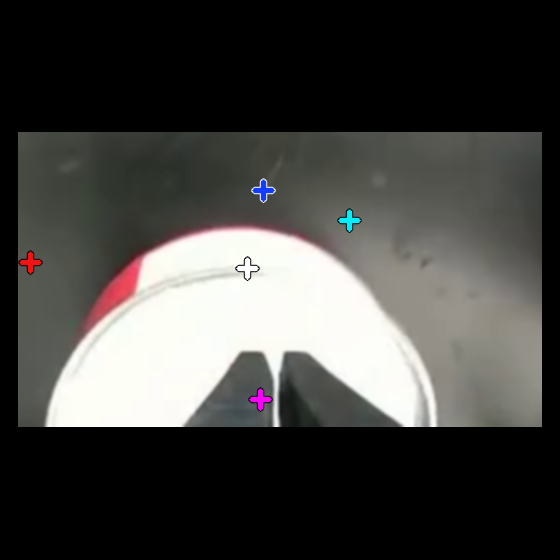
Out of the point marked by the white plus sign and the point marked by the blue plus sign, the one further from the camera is the point marked by the blue plus sign.
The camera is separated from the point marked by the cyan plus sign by 16 centimeters.
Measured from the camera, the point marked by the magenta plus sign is 8 centimeters away.
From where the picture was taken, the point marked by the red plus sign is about 16 centimeters away.
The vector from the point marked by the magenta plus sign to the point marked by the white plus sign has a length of 5 centimeters.
